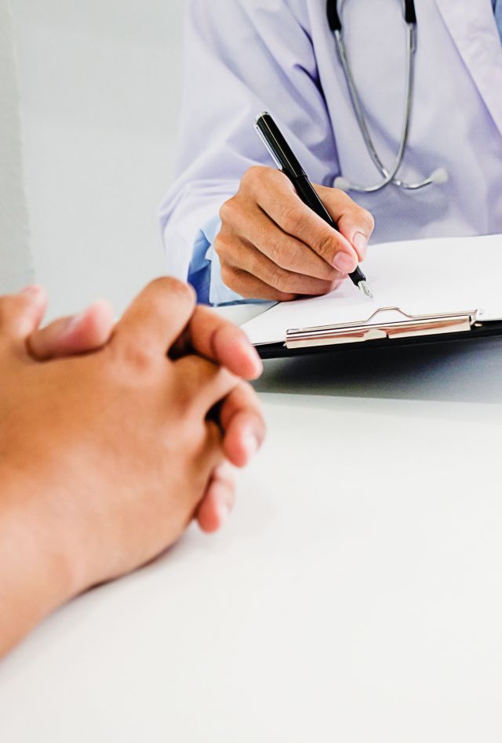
What width must the gripper clear to close on the black pen at (x=299, y=181) in millimeters?
10 mm.
What is the real-world size of the black pen at (x=299, y=181) at its longest?
(A) 147 mm
(B) 76 mm
A
How long is the metal clip on clipboard at (x=381, y=329) in reality?
(A) 98 mm
(B) 451 mm
(C) 210 mm
A
